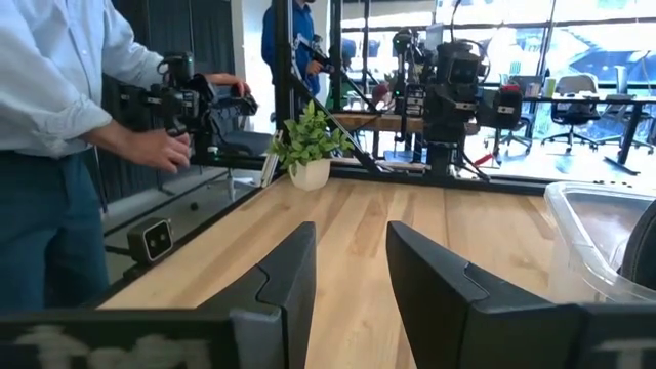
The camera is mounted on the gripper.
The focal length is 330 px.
(1) Give me the depth of point x=645, y=86. Use a full sentence.
Solution: Point x=645, y=86 has a depth from the camera of 328.1 cm.
(2) Given point x=490, y=295 and the person at x=62, y=122, return the one farther from the camera. Use a full sentence.
Solution: Seen from the camera, of point x=490, y=295 and the person at x=62, y=122 the further one is the person at x=62, y=122.
(3) Depth of point x=432, y=299 from the viewer? Use a full sentence.
Solution: The distance from the camera to point x=432, y=299 is 7.4 cm.
(4) Looking at this photo, is point x=604, y=68 or point x=165, y=222 farther from where the picture was taken? Use a full sentence.
Solution: Of point x=604, y=68 and point x=165, y=222, the one farther from the camera is point x=604, y=68.
(5) What's the depth to point x=39, y=131? Use a full sentence.
Solution: Point x=39, y=131 has a depth from the camera of 51.6 cm.
